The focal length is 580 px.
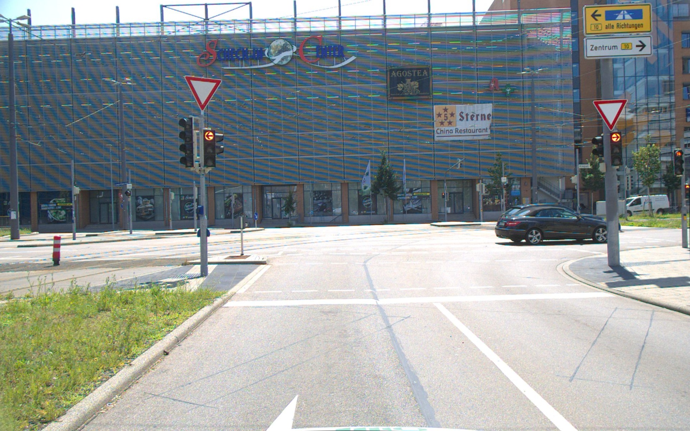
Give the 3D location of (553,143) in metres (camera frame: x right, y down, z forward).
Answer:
(24.09, -7.79, 68.78)

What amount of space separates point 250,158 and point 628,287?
61.3 metres

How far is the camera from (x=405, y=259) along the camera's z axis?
17309 mm

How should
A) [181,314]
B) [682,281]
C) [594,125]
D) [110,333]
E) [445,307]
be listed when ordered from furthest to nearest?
[594,125] > [682,281] > [445,307] > [181,314] > [110,333]

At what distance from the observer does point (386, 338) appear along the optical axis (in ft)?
23.1

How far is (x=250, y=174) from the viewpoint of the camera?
69.3 m

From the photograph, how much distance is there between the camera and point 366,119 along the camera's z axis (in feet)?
226

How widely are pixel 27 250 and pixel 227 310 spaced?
19.4 meters

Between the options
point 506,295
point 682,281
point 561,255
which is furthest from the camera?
point 561,255

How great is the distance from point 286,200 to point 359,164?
41.6 feet

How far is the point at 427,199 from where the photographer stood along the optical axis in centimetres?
6957

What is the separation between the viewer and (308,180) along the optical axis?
69006mm

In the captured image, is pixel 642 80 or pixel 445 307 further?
pixel 642 80

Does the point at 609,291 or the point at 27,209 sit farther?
the point at 27,209

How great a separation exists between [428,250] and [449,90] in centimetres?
5673

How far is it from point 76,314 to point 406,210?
197ft

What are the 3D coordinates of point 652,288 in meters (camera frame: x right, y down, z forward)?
(5.52, 1.34, 10.60)

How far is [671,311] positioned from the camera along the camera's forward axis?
8.65 meters

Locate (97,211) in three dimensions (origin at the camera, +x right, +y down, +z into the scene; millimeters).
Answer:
(-31452, -140, 71981)

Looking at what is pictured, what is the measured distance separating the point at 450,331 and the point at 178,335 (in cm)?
335

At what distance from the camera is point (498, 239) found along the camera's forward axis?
24.8 meters

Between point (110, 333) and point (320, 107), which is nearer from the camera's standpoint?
point (110, 333)

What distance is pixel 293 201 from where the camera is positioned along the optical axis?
198ft
